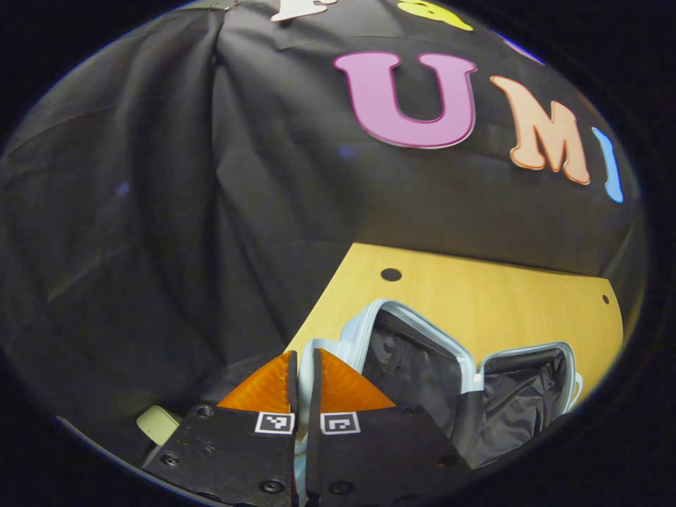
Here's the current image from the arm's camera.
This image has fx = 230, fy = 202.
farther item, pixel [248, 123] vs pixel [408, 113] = pixel [248, 123]
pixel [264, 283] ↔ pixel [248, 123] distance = 599 mm
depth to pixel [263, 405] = 69 mm
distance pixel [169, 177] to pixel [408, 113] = 579 mm
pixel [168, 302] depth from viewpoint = 449 mm
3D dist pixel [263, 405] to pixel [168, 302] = 560 mm
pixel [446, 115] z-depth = 366 mm
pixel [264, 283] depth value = 758 mm
